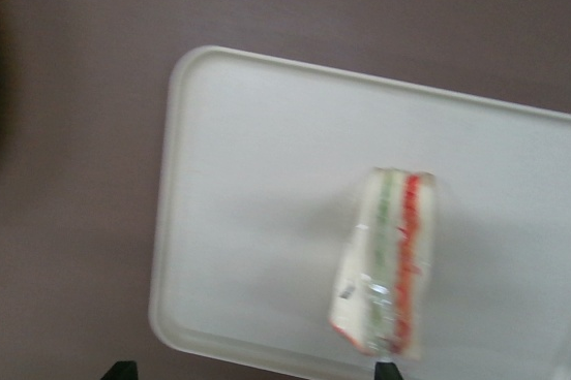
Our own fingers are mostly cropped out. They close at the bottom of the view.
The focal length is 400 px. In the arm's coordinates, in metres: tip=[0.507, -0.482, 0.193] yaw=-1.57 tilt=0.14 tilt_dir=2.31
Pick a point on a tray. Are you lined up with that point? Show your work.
Tray: at (276, 140)
Going straight down, the gripper lands at: (296, 243)
Offset right in the image ≈ -0.015 m
Offset up in the image ≈ 0.085 m
Image right, in the arm's axes = (cos(yaw), sin(yaw)) = (cos(-1.57), sin(-1.57)) = (0.001, -1.000)
Image up, in the arm's axes = (-sin(yaw), cos(yaw)) = (1.000, 0.001)
Move = offset right * image right + offset up * image up = -0.015 * (0.001, -1.000) + 0.085 * (1.000, 0.001) = (0.085, 0.015) m
Goal = tip + move = (0.507, -0.482) + (0.085, 0.015) = (0.592, -0.467) m
Distance to move = sqrt(0.085^2 + 0.015^2) = 0.086 m
Lined up (within 0.02 m)? 0.086 >= 0.02, so no
